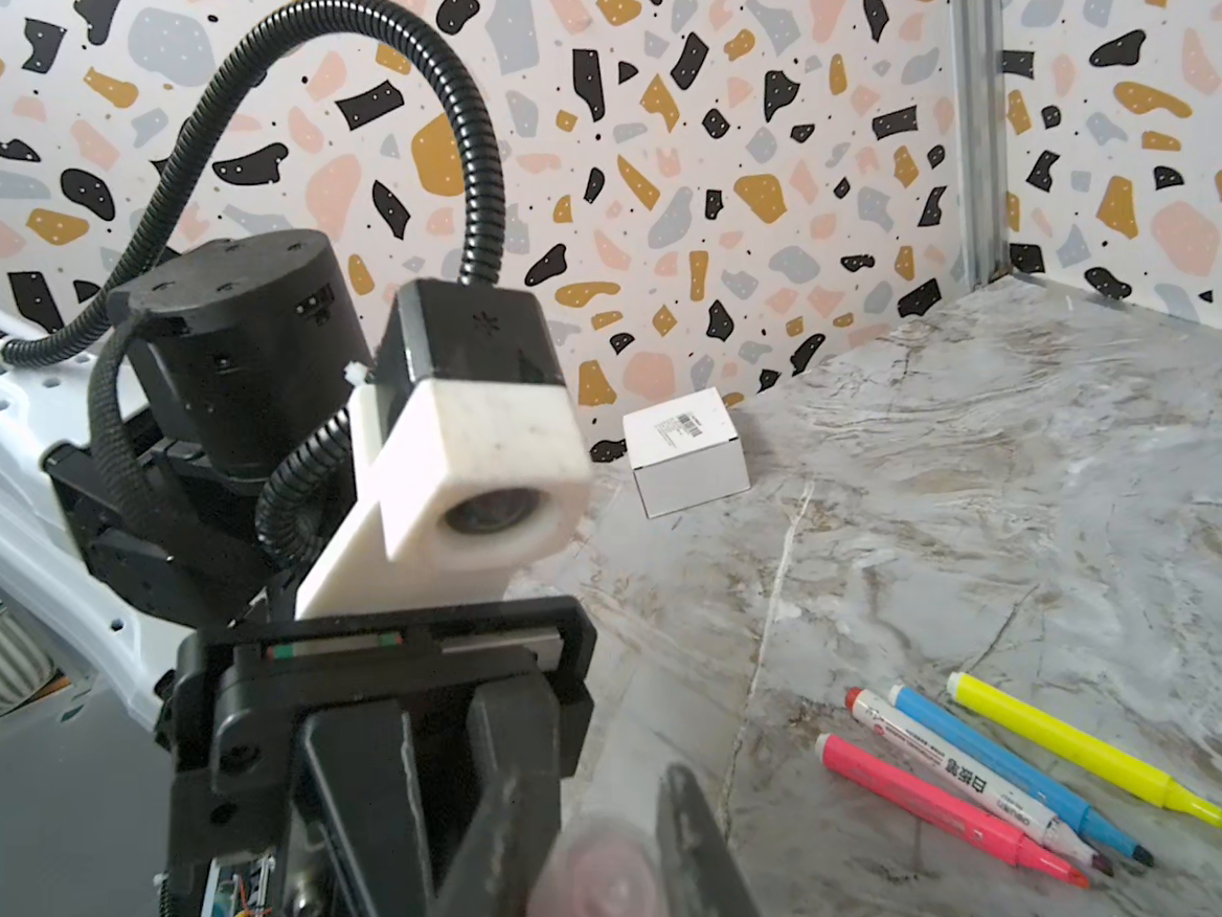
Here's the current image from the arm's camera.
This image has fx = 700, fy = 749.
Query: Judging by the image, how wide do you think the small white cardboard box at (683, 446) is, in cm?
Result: 9.1 cm
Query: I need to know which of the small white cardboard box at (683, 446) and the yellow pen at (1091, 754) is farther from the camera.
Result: the small white cardboard box
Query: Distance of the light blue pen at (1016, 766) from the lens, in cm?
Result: 34.0 cm
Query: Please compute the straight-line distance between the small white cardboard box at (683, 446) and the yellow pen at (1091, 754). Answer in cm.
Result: 32.2 cm
